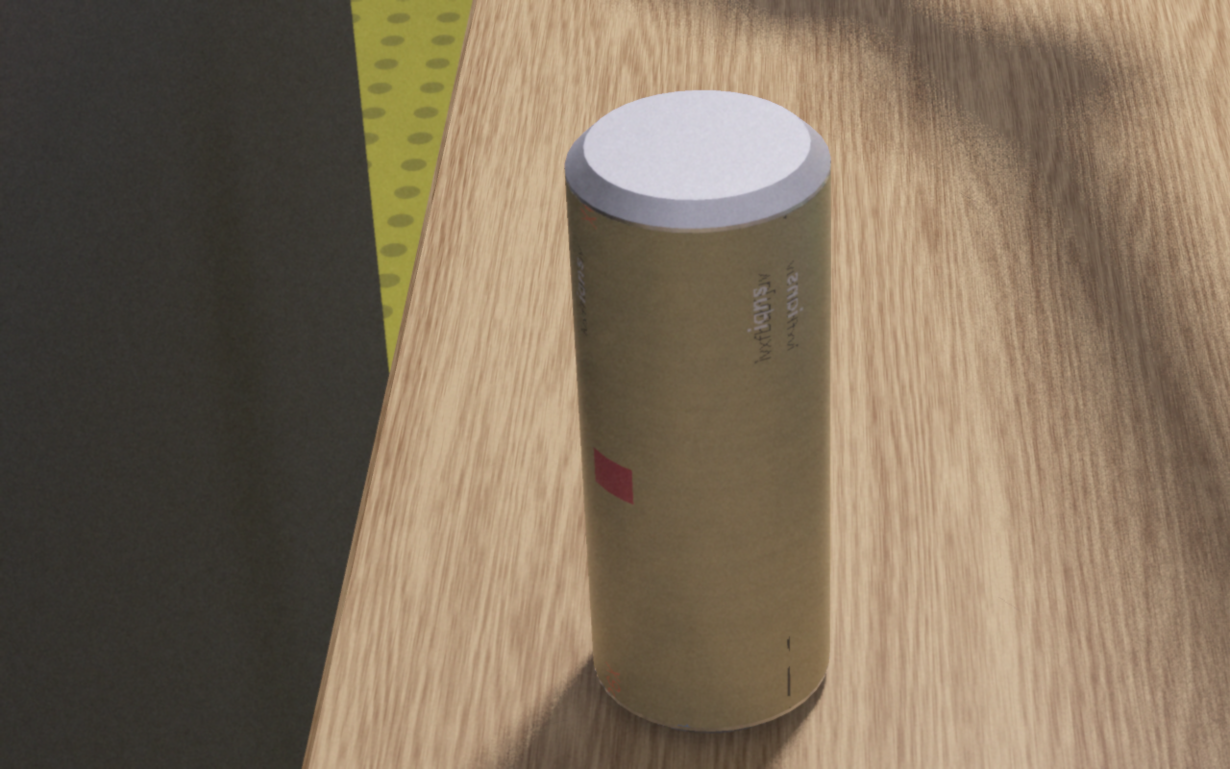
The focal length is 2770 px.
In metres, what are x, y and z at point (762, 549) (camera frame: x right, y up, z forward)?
(0.031, -0.034, 0.574)

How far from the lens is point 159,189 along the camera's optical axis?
0.995m

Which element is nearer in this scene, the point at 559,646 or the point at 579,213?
the point at 579,213

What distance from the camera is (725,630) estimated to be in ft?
1.913

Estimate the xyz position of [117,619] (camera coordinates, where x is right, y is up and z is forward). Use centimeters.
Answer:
(-16.7, -7.9, 93.2)

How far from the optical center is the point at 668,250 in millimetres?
532

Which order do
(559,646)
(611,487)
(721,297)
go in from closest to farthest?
(721,297)
(611,487)
(559,646)

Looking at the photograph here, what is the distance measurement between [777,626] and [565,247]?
0.713 ft

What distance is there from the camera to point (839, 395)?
712 millimetres

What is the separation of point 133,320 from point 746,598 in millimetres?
428

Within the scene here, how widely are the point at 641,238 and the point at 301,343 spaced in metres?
0.755

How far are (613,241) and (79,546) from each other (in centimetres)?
39.3

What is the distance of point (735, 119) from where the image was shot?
55.6 centimetres

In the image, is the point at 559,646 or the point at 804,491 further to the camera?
the point at 559,646

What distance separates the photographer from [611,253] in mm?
539

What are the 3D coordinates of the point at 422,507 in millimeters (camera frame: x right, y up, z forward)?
(-47, -30, 679)

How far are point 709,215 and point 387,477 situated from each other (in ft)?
0.608

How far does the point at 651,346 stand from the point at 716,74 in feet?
1.084

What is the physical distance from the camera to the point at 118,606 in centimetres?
93.3

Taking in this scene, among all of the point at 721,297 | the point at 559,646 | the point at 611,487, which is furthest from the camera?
the point at 559,646

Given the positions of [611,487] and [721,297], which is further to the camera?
[611,487]

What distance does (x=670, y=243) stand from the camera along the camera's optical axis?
531mm

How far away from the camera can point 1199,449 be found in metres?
0.685
